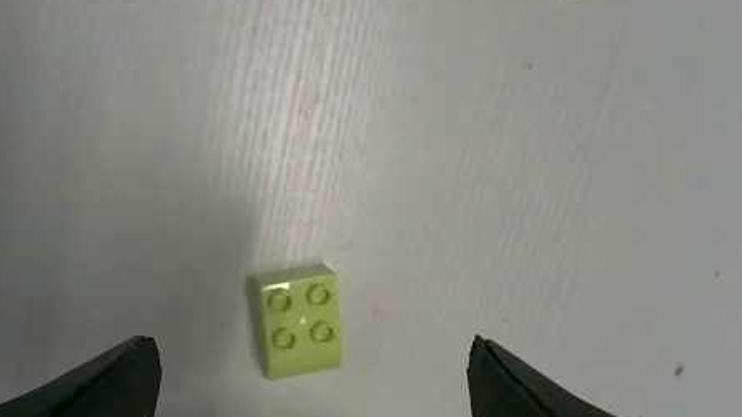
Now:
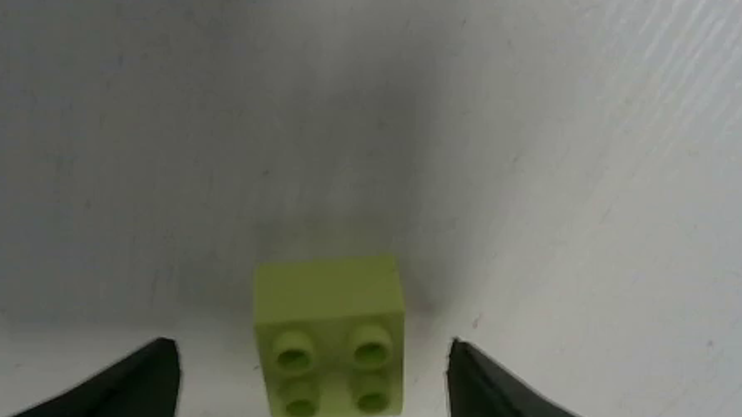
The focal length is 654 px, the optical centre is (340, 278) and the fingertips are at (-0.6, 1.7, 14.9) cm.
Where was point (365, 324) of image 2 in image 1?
[316, 273]
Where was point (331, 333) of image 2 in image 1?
[298, 279]
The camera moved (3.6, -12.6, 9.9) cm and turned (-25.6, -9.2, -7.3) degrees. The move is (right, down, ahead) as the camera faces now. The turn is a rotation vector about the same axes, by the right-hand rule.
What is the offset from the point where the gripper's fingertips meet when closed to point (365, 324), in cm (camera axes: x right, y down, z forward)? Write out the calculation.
In image 1: (316, 273)
Lens distortion: small
Without the rotation = (316, 273) rotated by (25.6, 9.2, 7.3) degrees = (448, -39)
Parallax in y = -39 - 324 = -363 px
Pixels from centre = -39 - 278 = -317 px
Depth = (focal length * move down - pixels from centre * move ahead) / parallax = (654 * (-12.6) - (-317) * 9.9) / (-363) = (-8240.4 - (-3138.3)) / (-363) = -5102.1 / (-363) = 14.1 cm
Right of the camera = (x - centre x) * depth / focal length = (365 - 340) * 14.1 / 654 = 0.5 cm
Down from the camera = (y - centre y) * depth / focal length = (324 - 278) * 14.1 / 654 = 1.0 cm
From the fingertips = (right, down, depth) - fingertips = (0.5, 1.0, 14.1) - (-0.6, 1.7, 14.9) = (1.1, -0.7, -0.8) cm
Would closing now pinch that exact spot? maybe
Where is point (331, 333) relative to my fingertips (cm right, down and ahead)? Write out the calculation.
In image 1: (298, 279)
Lens distortion: small
Without the rotation = (298, 279) rotated by (25.6, 9.2, 7.3) degrees = (427, -33)
Parallax in y = -33 - 333 = -366 px
Pixels from centre = -33 - 278 = -311 px
Depth = (focal length * move down - pixels from centre * move ahead) / parallax = (654 * (-12.6) - (-311) * 9.9) / (-366) = (-8240.4 - (-3078.9)) / (-366) = -5161.5 / (-366) = 14.1 cm
Right of the camera = (x - centre x) * depth / focal length = (331 - 340) * 14.1 / 654 = -0.2 cm
Down from the camera = (y - centre y) * depth / focal length = (333 - 278) * 14.1 / 654 = 1.2 cm
From the fingertips = (right, down, depth) - fingertips = (-0.2, 1.2, 14.1) - (-0.6, 1.7, 14.9) = (0.4, -0.5, -0.8) cm
Would closing now pinch that exact spot? yes
